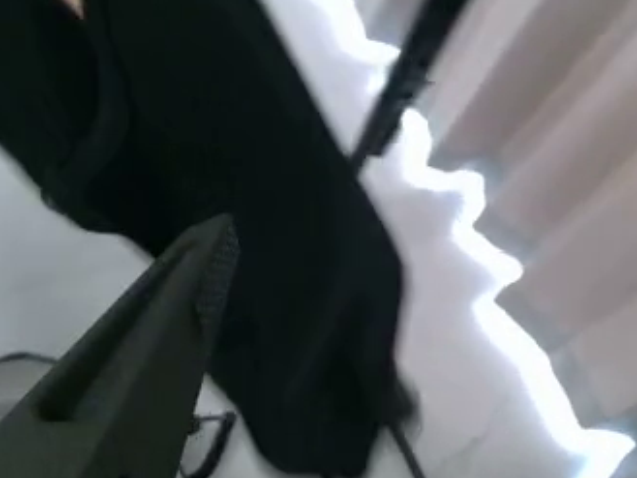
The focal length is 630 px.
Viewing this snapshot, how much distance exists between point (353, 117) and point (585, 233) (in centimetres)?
58.0

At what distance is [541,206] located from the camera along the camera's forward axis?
1159 mm

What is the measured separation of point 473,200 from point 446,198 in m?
0.061

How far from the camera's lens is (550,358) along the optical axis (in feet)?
3.898

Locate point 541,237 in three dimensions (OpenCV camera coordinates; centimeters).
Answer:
(44.2, -0.4, 118.9)

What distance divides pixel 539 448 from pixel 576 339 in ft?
0.711

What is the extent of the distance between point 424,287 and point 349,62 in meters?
0.562

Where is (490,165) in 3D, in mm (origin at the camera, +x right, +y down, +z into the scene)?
(369, -158, 1298)

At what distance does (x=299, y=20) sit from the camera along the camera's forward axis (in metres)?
1.475

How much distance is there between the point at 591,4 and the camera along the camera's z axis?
3.138 feet

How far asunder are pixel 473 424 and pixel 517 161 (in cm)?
51.6

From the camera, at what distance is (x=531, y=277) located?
1.175m

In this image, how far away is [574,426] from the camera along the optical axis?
45.18 inches

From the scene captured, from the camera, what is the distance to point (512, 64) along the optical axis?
1096mm

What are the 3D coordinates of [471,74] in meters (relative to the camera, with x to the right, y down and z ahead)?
(0.296, -0.319, 1.178)

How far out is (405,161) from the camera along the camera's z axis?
1.355 m

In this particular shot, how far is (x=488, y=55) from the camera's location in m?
1.127

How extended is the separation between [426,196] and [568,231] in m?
0.336
